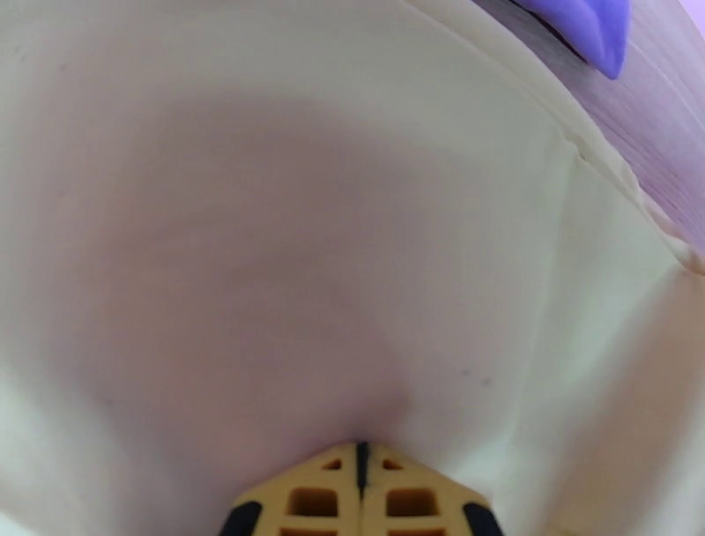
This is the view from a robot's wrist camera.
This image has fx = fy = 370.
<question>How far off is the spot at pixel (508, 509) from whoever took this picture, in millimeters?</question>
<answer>Approx. 112 mm</answer>
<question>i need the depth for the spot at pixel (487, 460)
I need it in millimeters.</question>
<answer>Approx. 104 mm</answer>
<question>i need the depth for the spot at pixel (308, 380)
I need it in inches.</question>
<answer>Approx. 3.3 in</answer>
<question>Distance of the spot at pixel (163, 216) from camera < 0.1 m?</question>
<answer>Yes</answer>
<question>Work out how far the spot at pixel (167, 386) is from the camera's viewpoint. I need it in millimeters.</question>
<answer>Approx. 74 mm</answer>
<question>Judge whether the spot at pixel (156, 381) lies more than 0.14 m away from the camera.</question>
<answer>No</answer>
